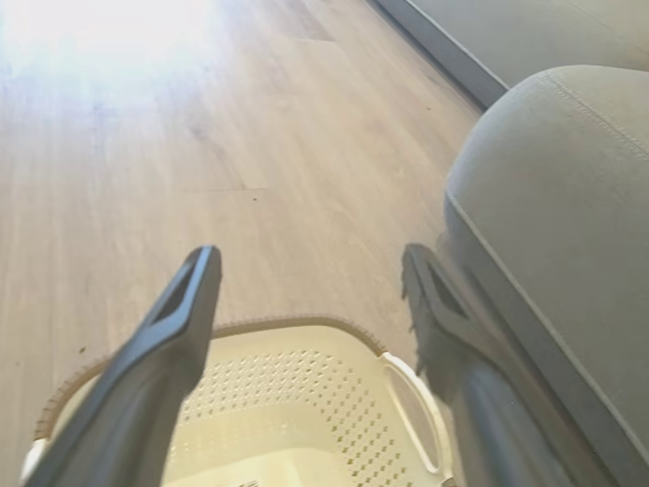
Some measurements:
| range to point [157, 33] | 41.2 inches |
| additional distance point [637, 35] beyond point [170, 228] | 7.2 inches |
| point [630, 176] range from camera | 18.7 inches |
